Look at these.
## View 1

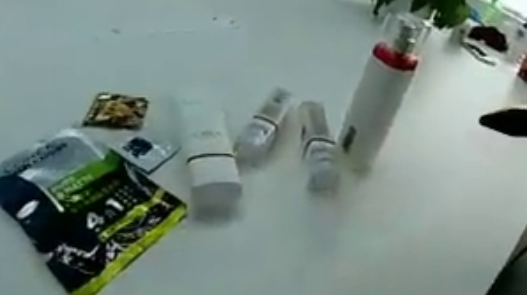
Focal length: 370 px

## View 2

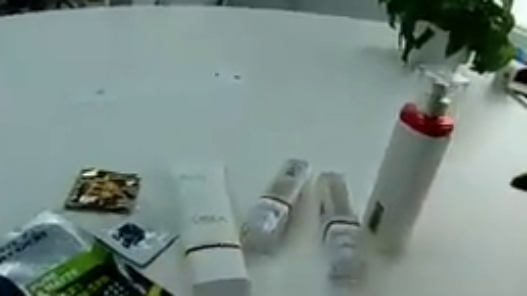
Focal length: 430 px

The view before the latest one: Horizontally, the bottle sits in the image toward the right.
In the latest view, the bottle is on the right.
